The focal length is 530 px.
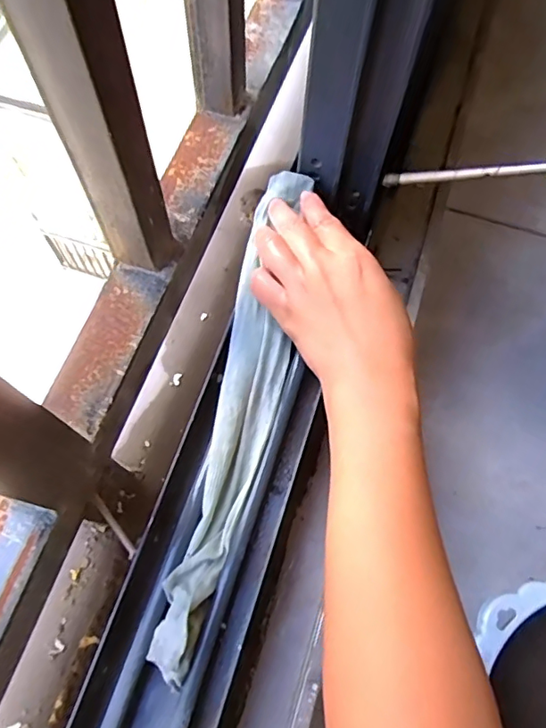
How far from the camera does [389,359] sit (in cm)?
29.3

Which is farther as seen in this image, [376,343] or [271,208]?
[271,208]

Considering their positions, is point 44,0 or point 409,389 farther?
point 409,389

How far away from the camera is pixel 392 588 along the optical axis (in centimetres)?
23.3

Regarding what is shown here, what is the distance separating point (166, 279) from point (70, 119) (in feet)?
0.40

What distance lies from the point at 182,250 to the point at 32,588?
8.43 inches

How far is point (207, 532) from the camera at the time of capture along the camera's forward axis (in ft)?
1.03

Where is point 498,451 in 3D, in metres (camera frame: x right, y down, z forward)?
(0.227, 0.088, 0.528)

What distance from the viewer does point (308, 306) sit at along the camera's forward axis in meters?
0.32

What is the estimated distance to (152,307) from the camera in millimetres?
325

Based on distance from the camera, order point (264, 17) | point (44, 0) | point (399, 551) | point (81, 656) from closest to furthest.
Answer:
point (44, 0)
point (399, 551)
point (81, 656)
point (264, 17)

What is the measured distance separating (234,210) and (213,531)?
285 mm

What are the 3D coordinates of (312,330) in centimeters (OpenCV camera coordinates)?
(2.4, -2.0, 31.4)

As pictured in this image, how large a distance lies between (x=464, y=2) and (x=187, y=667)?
0.66 m

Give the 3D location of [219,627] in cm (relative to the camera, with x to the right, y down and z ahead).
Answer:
(-3.0, 14.9, 29.7)

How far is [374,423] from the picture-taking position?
27.5 cm

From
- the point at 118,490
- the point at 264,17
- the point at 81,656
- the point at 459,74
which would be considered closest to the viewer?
the point at 81,656

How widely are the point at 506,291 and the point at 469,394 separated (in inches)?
5.09

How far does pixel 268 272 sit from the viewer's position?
0.33 meters

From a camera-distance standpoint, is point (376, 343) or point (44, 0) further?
point (376, 343)

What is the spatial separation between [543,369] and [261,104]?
391 mm

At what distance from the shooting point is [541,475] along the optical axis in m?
0.52

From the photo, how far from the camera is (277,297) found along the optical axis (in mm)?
330
